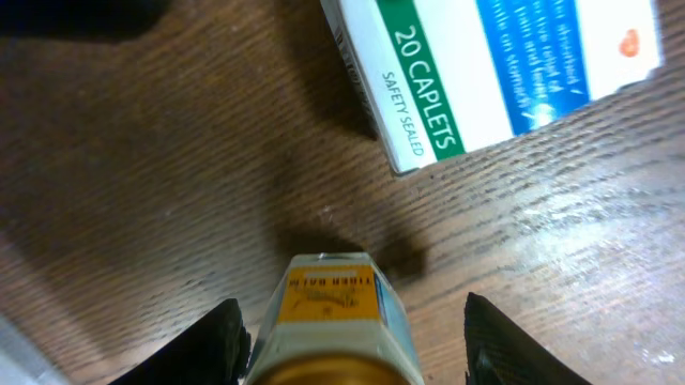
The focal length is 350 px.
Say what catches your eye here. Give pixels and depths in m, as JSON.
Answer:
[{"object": "small yellow-labelled jar", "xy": [333, 310], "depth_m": 0.080}, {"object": "caplet box", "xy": [483, 74], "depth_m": 0.059}]

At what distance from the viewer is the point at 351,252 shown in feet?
0.352

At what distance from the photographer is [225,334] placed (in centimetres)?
8.3

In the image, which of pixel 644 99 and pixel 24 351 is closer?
pixel 644 99

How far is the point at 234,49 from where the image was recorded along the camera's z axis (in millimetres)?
87

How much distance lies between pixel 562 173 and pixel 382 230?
0.054m

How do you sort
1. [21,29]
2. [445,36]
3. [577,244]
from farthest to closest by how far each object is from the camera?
[577,244], [21,29], [445,36]

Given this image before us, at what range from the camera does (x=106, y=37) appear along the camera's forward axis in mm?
86

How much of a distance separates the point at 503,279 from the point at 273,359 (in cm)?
7.8

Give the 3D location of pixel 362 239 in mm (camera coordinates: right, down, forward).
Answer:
(7, 15, 106)

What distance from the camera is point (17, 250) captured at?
4.20 inches

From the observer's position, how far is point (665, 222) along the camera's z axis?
104 millimetres

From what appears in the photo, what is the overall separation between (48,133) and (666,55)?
163 mm

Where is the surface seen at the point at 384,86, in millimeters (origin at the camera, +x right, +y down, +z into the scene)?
(8, -19, 64)

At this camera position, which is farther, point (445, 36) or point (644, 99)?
point (644, 99)

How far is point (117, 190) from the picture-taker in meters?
0.100

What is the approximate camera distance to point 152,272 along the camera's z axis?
0.360 feet

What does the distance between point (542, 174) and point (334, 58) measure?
0.067 meters
